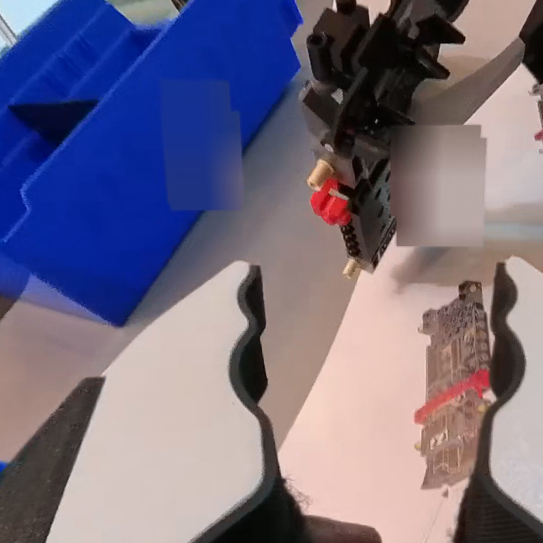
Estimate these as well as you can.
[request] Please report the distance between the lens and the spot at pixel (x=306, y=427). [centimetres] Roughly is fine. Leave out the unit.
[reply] 25
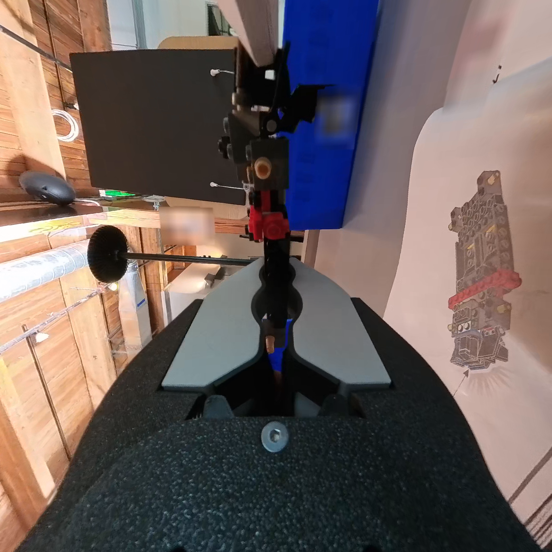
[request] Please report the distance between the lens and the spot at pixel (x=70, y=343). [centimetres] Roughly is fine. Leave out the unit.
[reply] 322
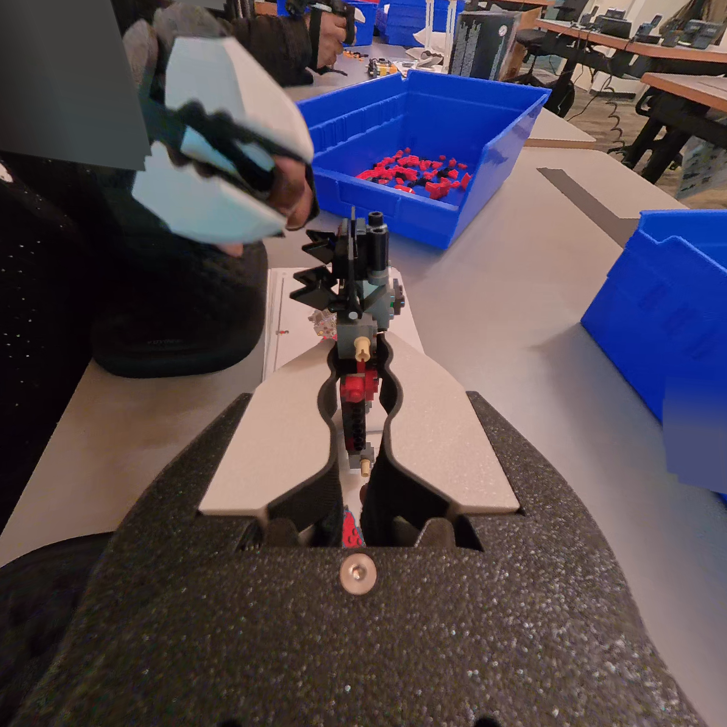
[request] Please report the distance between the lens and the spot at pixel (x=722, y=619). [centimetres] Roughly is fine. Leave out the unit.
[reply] 16
